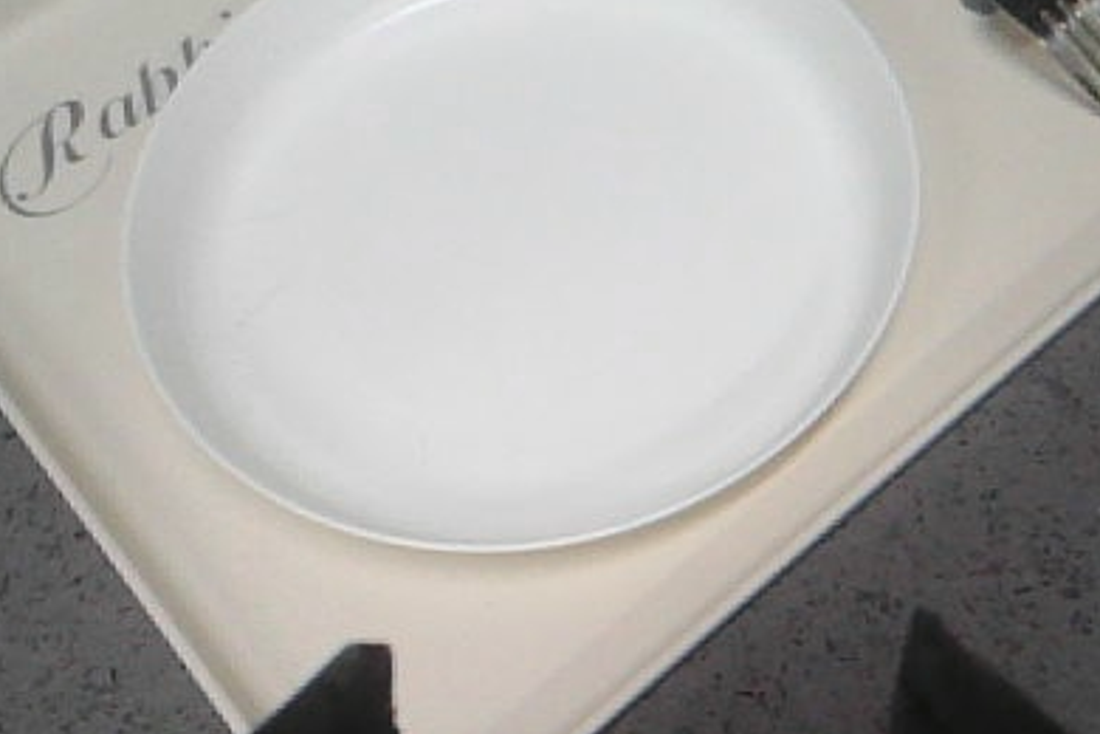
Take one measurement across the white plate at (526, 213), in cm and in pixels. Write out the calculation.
Physical size: about 18.4 cm
Edges: (131, 224), (915, 224)
Size in pixels = 915 - 131 = 784 px
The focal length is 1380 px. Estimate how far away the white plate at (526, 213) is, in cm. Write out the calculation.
Depth = focal length * physical size / size in pixels = 1380 * 18.4 / 784 = 32.4 cm
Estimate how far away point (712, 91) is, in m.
0.350
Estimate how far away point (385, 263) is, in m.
0.336
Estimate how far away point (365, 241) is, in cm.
33.9
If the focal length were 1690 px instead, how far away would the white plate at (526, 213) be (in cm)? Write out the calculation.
Depth = focal length * physical size / size in pixels = 1690 * 18.4 / 784 = 39.7 cm
